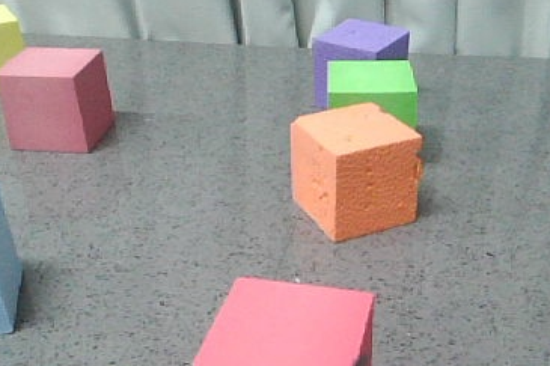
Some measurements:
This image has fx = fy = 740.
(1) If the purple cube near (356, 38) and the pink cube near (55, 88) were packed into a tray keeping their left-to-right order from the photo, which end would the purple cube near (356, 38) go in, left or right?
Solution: right
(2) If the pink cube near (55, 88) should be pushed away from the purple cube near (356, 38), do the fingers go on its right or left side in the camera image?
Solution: right
